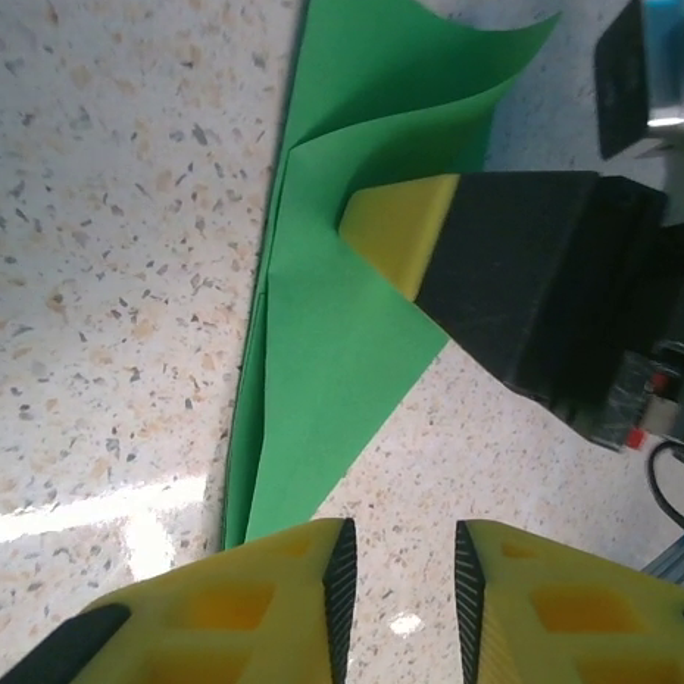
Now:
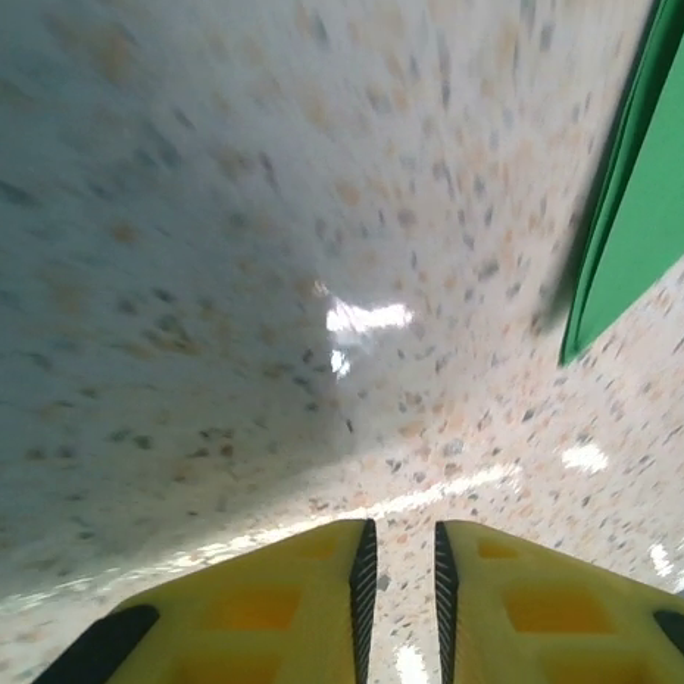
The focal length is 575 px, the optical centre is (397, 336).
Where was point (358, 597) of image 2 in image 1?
on the gripper
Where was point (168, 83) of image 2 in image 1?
out of view
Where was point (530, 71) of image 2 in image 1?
[122, 477]
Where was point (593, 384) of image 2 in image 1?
hidden
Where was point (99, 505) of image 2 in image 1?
out of view
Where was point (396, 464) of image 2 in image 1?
out of view
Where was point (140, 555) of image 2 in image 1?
out of view
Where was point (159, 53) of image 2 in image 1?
out of view
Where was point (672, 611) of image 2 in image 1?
on the gripper
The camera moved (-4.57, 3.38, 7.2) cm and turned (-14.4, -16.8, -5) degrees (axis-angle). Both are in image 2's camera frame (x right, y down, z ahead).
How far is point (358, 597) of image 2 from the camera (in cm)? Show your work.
In image 1: it moves with the camera, so can't triangulate
Depth ≈ 7.5 cm
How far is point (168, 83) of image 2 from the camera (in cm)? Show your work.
In image 1: out of view, so can't triangulate
Depth ≈ 6.6 cm
